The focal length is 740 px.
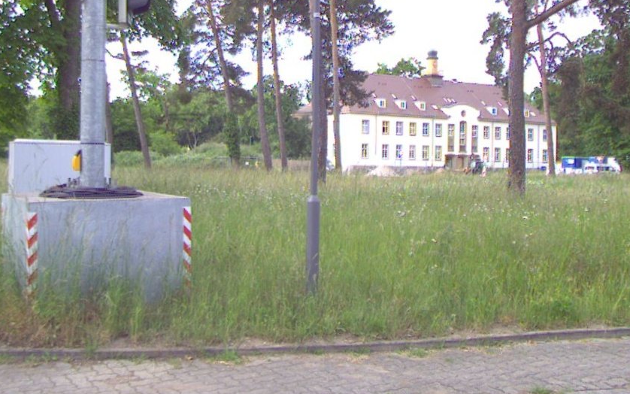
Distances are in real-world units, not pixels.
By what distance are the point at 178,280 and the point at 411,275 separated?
232 centimetres

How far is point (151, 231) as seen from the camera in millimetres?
6327

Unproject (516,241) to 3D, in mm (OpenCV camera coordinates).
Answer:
(2114, 448, 8112)

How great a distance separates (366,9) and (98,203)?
51.6 m

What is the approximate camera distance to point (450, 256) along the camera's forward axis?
305 inches

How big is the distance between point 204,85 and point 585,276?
57.2 meters

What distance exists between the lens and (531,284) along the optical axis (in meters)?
7.17

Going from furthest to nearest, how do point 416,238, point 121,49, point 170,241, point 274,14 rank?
point 274,14, point 121,49, point 416,238, point 170,241

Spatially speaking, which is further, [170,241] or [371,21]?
[371,21]

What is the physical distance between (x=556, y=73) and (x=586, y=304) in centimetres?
1378

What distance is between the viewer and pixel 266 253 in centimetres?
712

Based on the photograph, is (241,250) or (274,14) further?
(274,14)

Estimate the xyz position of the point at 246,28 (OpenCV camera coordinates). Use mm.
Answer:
(-5379, -12645, 56774)

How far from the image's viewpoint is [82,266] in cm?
595

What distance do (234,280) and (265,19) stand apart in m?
52.4

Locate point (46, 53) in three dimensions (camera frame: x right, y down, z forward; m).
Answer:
(-7.47, -3.83, 19.86)

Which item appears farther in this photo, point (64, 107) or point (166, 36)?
point (166, 36)

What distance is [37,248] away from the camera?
570cm

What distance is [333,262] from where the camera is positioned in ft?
21.6

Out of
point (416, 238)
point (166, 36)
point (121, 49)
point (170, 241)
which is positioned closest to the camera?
point (170, 241)

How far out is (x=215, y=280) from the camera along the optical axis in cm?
674

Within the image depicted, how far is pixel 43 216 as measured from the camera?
5792 mm

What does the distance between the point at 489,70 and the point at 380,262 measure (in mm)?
65588
